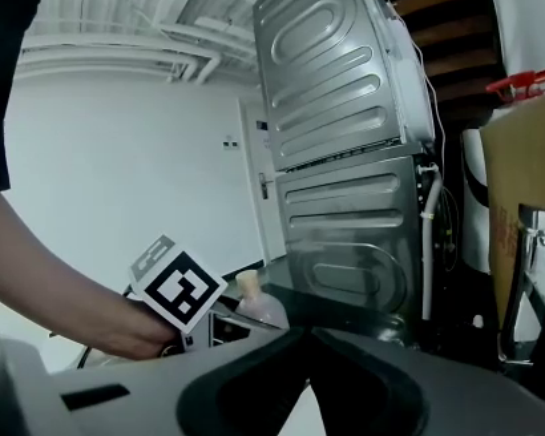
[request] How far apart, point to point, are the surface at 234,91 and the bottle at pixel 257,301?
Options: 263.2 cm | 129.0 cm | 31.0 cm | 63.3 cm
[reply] 263.2 cm
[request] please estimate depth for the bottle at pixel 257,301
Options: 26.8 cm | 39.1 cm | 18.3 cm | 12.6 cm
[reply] 26.8 cm
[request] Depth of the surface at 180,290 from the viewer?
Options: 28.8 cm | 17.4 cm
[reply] 17.4 cm
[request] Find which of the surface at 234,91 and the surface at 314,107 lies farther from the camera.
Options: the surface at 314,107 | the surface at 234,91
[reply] the surface at 234,91
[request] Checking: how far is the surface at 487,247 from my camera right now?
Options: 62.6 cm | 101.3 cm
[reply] 62.6 cm
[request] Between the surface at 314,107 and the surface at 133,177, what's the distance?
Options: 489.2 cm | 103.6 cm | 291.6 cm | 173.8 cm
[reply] 173.8 cm
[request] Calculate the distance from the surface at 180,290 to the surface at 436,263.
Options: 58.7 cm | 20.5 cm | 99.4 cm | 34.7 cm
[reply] 58.7 cm
